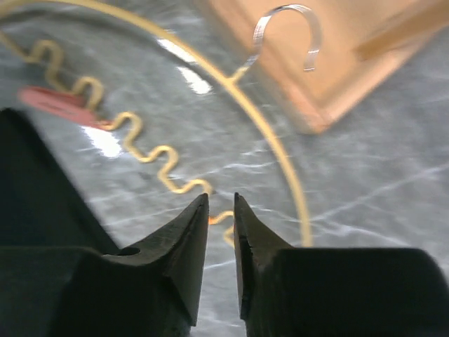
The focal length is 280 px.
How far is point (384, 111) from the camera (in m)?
0.298
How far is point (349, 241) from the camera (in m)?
0.319
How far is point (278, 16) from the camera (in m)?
0.269
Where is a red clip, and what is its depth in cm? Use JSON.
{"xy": [66, 105], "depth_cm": 23.9}
